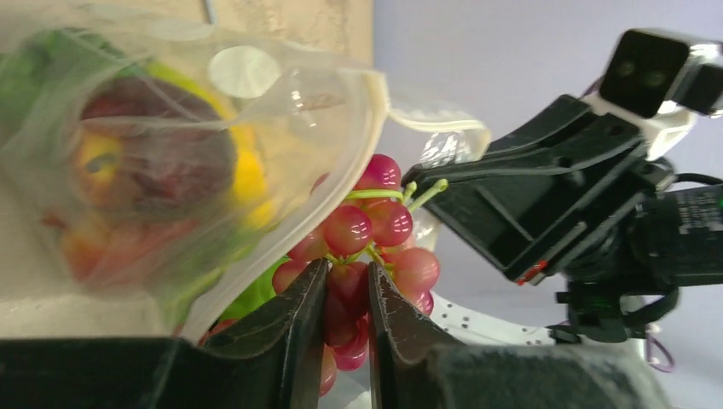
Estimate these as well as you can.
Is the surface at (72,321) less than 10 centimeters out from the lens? No
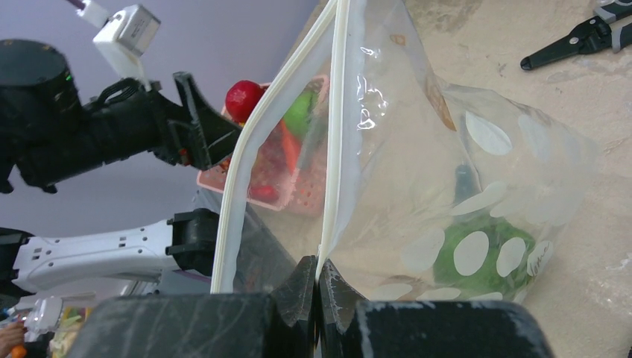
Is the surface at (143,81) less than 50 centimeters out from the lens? Yes
